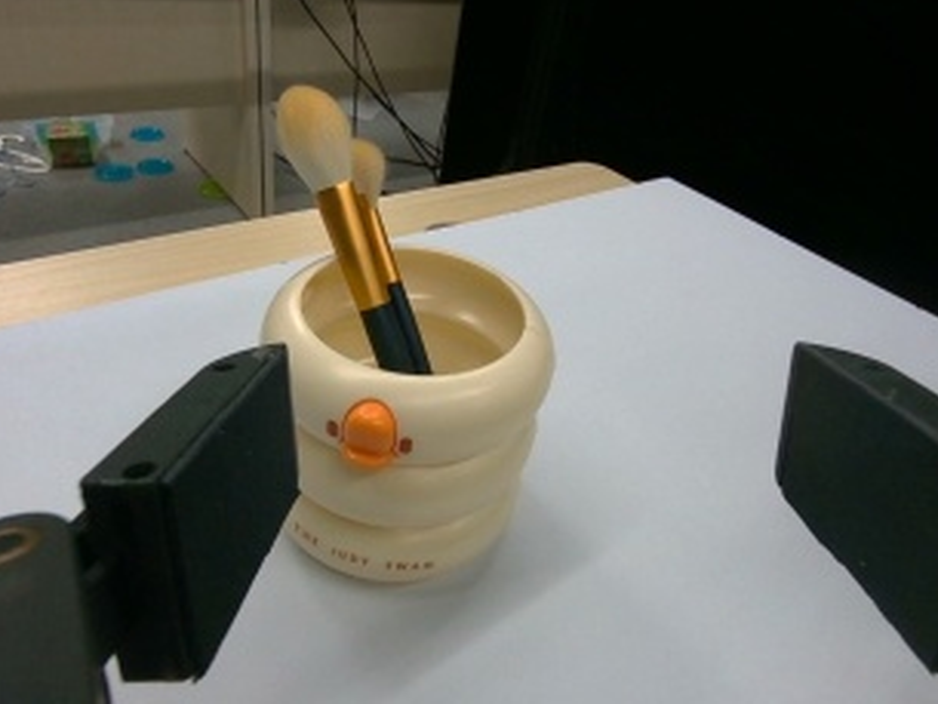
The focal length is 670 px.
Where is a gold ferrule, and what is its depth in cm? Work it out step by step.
Pixel: (342, 210)
Opposite edges: (335, 185), (375, 304)
Size in the image = sqrt((375 - 335)^2 + (304 - 185)^2) = 126 px
Actual size: about 4.4 cm
Depth = focal length * actual size / size in the image = 670 * 4.4 / 126 = 23.4 cm
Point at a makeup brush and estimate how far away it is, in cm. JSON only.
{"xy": [312, 124], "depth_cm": 22.6}
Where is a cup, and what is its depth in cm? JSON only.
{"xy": [410, 441], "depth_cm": 19.9}
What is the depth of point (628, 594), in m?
0.267
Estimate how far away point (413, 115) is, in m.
1.980
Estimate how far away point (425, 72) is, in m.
1.780
